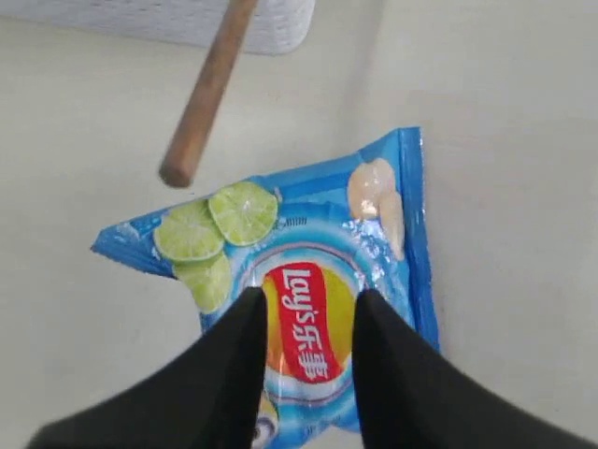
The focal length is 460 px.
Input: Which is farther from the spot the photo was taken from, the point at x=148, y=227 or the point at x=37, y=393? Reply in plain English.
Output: The point at x=37, y=393 is further.
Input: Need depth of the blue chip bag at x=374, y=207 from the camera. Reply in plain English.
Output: 0.192 metres.
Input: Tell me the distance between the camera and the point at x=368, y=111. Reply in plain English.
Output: It's roughly 0.223 metres from the lens.
